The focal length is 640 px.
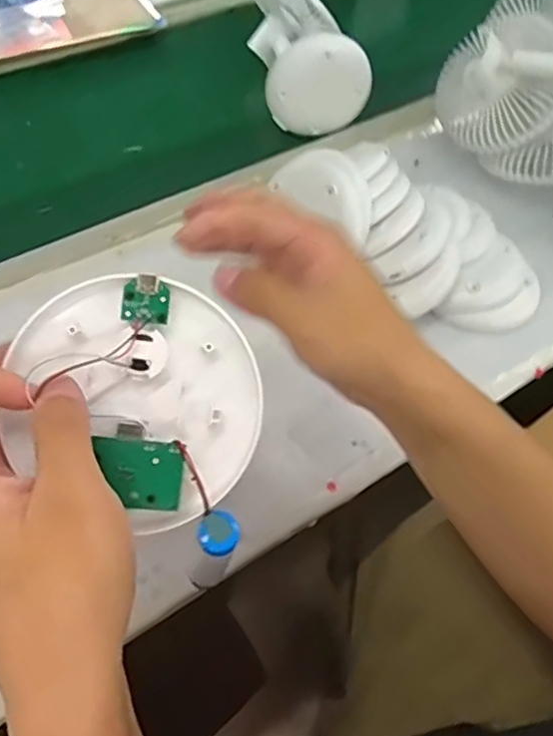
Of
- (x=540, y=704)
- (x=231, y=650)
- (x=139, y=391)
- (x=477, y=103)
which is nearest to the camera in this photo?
(x=139, y=391)

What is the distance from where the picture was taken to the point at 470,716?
534 mm

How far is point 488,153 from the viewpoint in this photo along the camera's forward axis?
65.8 centimetres

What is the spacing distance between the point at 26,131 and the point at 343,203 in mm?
397

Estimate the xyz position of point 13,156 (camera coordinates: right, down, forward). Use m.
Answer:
(-0.275, -0.222, 0.662)

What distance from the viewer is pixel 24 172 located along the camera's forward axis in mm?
651

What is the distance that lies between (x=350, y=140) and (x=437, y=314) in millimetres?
271

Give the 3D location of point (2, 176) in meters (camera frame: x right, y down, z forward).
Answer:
(-0.278, -0.195, 0.641)

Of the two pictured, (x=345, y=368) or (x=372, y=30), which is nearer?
(x=345, y=368)

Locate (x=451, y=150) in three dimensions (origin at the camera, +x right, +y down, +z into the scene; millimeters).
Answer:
(184, -229, 674)

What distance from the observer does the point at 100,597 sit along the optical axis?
219 millimetres

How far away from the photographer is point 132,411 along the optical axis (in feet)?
0.93

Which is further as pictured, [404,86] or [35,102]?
[404,86]

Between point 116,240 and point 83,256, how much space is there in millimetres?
37

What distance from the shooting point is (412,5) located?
1.10m

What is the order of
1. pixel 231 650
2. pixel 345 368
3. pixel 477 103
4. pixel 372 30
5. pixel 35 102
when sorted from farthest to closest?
pixel 372 30
pixel 231 650
pixel 35 102
pixel 477 103
pixel 345 368

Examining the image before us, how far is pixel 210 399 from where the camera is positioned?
0.939ft

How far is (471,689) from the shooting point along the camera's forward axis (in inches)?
21.14

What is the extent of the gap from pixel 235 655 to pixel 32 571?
2.179ft

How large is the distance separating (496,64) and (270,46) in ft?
0.97

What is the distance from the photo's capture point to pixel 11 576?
0.687ft

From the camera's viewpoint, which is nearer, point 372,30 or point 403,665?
point 403,665

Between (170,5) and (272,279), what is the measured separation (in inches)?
29.23
